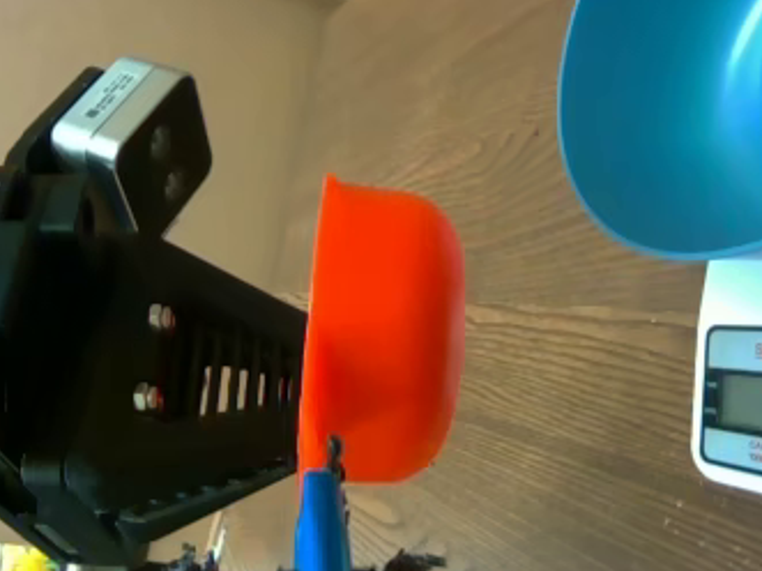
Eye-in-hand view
I need the length of the orange scoop at pixel x=387, y=309. I need it in centimetres. Probably 5.6 cm.
what depth is the orange scoop at pixel x=387, y=309 at
I need it in centimetres. It's about 13.5 cm away.
